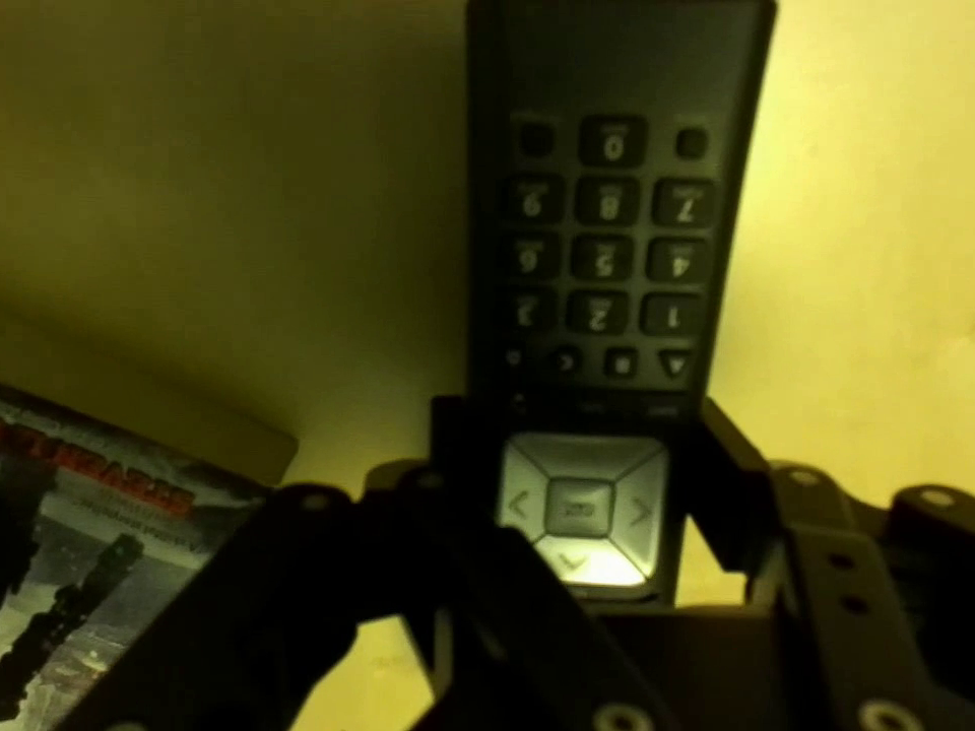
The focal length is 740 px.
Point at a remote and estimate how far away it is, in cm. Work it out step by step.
Pixel: (615, 82)
Endpoints: (470, 298), (720, 298)
Apparent size = 720 - 470 = 250 px
Real size: about 4.3 cm
Depth = focal length * real size / apparent size = 740 * 4.3 / 250 = 12.7 cm
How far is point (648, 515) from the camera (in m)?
0.144
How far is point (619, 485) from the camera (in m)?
0.142
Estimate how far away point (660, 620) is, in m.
0.095
